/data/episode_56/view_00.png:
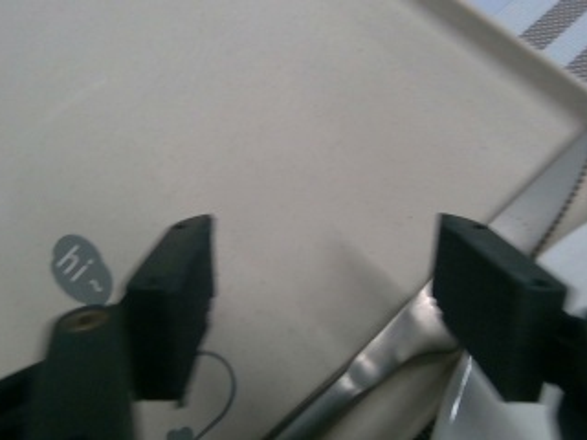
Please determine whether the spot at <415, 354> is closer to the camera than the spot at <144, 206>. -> yes
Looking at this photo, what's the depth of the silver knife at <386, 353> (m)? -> ~0.131 m
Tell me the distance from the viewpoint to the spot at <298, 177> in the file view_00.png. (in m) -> ~0.153 m
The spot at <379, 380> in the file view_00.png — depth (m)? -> ~0.128 m
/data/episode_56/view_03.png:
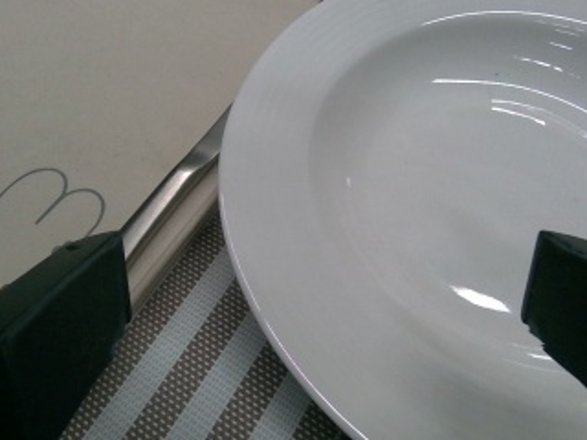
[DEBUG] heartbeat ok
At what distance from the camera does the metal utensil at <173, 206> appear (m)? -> ~0.162 m
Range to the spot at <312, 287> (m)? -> ~0.118 m
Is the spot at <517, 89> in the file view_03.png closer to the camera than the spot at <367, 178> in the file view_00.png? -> no
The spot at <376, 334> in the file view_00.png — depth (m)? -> ~0.134 m
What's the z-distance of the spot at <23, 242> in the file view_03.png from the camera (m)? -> ~0.156 m
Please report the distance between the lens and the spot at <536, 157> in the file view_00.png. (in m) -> ~0.150 m
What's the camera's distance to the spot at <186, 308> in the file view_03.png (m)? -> ~0.144 m
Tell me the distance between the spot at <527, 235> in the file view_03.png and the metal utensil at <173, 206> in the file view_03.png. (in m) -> ~0.137 m
